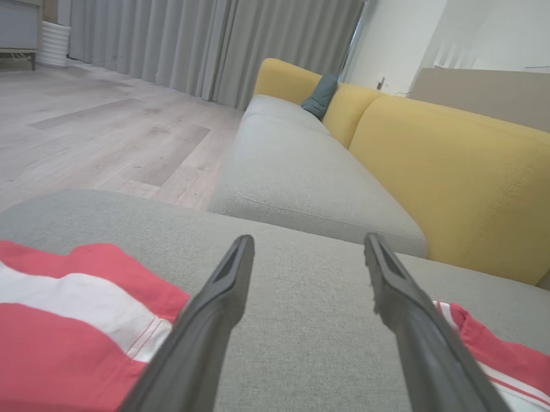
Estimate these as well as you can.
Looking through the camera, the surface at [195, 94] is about 353.6 cm away.
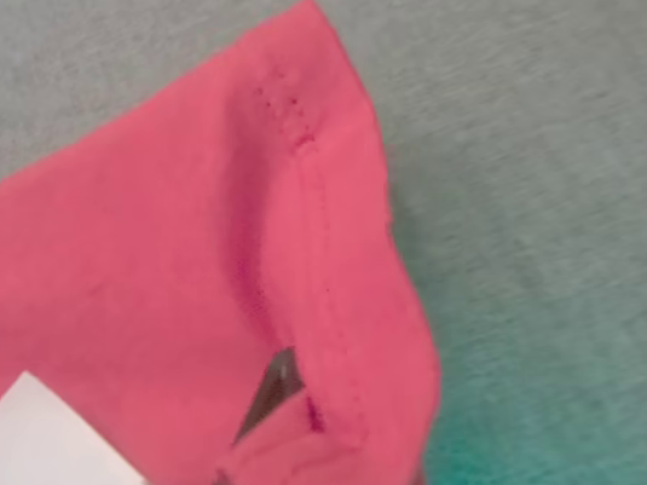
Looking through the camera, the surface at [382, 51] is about 15.8 cm away.
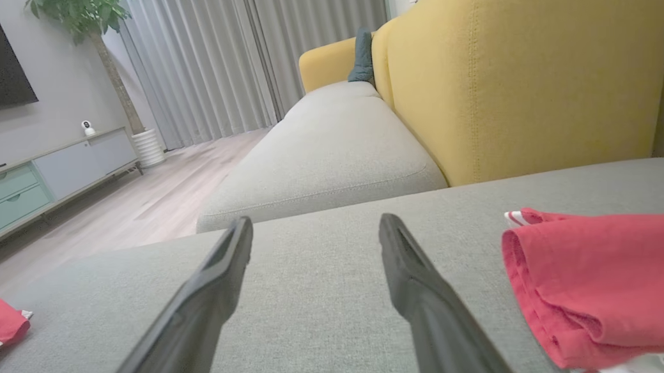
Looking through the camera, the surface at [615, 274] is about 20.8 cm away.
